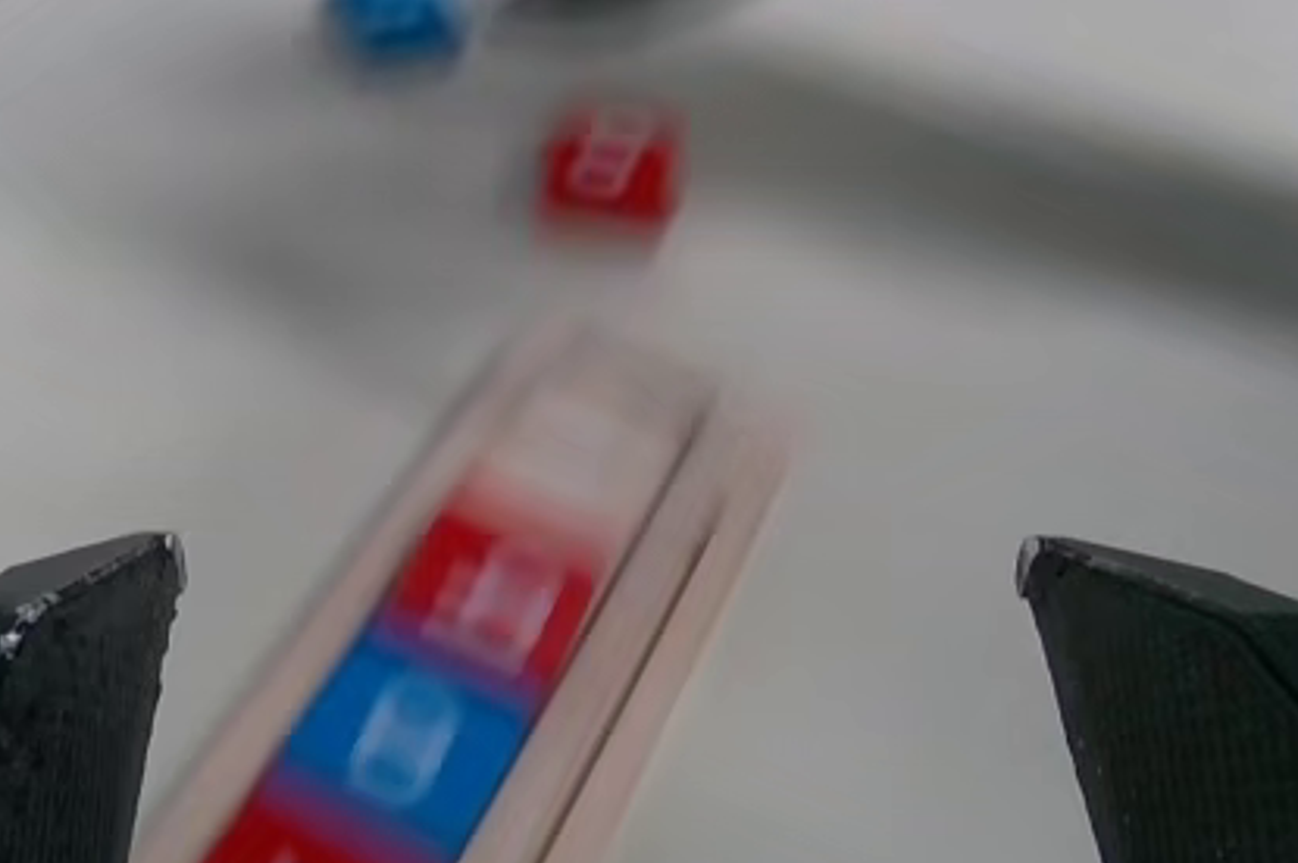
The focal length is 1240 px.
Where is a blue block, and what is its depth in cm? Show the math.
Pixel: (411, 751)
Edges: (315, 703), (490, 799)
Apparent span = √((490 - 315)² + (799 - 703)²) = 200 px
True span ≈ 3.1 cm
Depth = focal length · true span / apparent span = 1240 · 3.1 / 200 = 19.2 cm
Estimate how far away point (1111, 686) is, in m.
0.089
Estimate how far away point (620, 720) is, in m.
0.204
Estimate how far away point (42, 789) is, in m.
0.074
